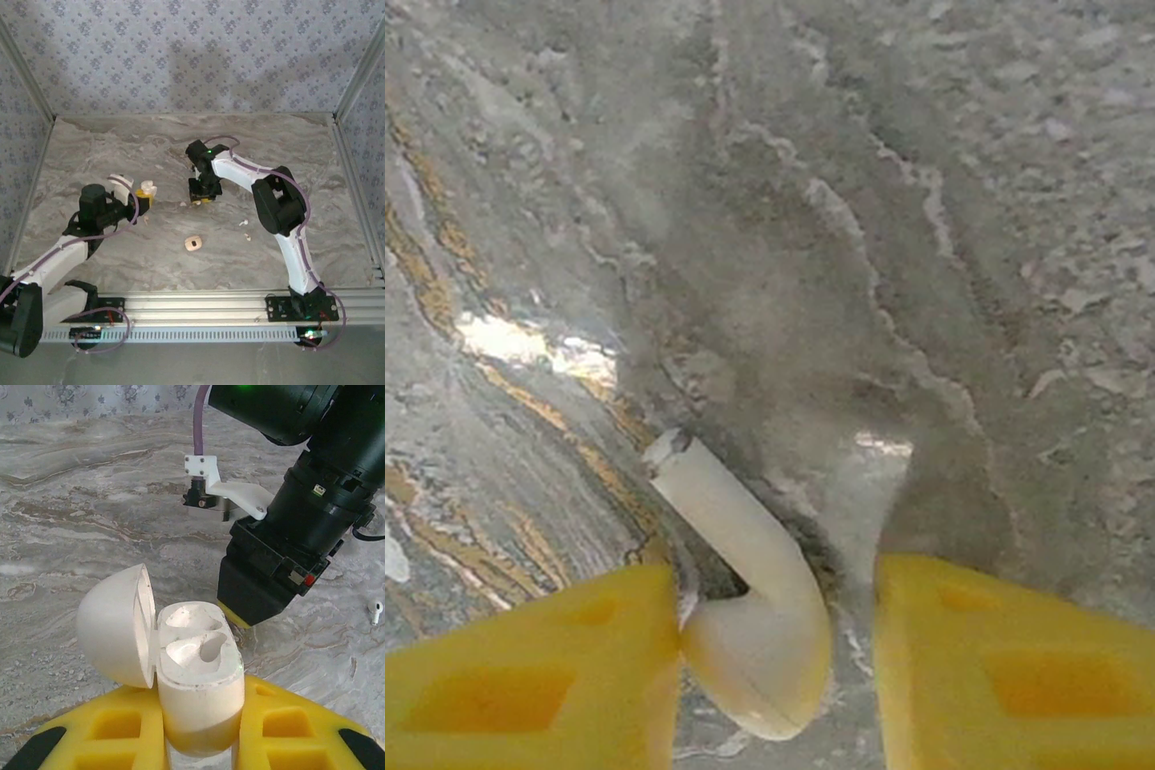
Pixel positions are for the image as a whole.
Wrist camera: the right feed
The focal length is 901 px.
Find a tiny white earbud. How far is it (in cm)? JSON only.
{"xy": [760, 642], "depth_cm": 9.1}
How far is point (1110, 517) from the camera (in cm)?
8.4
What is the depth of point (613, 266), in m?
0.084
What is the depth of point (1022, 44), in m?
0.069
